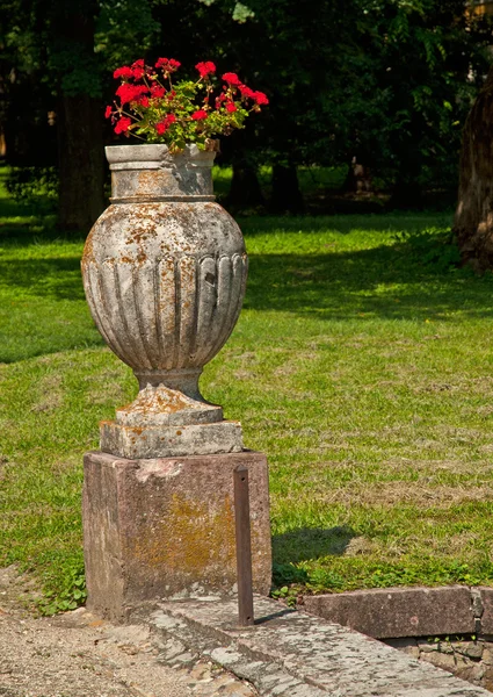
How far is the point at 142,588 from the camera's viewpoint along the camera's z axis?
10368 mm

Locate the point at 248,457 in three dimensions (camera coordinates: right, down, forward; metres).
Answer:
(0.01, 0.49, 10.60)

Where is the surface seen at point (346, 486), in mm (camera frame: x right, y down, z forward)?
(617, 850, 14384)

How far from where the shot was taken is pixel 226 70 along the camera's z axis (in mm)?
52034

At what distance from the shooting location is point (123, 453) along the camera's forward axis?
34.7 ft

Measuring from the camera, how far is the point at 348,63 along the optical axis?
50.6m

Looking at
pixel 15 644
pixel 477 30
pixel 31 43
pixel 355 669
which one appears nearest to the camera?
pixel 355 669

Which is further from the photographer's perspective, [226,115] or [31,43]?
[31,43]

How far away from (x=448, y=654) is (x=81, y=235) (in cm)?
3534

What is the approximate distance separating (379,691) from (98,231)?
3224 mm

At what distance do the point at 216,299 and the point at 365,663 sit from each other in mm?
2329

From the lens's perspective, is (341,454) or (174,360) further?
(341,454)

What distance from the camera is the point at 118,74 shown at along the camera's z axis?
1069cm

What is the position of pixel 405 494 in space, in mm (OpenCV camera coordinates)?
(957, 877, 14009)

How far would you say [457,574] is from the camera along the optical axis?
11.3 meters

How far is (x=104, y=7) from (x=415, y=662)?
31253 mm

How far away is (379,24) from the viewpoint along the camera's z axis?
53.9 meters

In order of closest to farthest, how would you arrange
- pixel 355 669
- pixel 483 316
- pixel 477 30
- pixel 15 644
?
1. pixel 355 669
2. pixel 15 644
3. pixel 483 316
4. pixel 477 30

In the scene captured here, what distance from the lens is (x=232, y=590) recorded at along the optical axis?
10.6m

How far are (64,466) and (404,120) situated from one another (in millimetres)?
39913

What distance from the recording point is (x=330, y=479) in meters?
14.7

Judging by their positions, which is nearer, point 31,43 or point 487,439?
point 487,439

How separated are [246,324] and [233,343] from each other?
2487mm
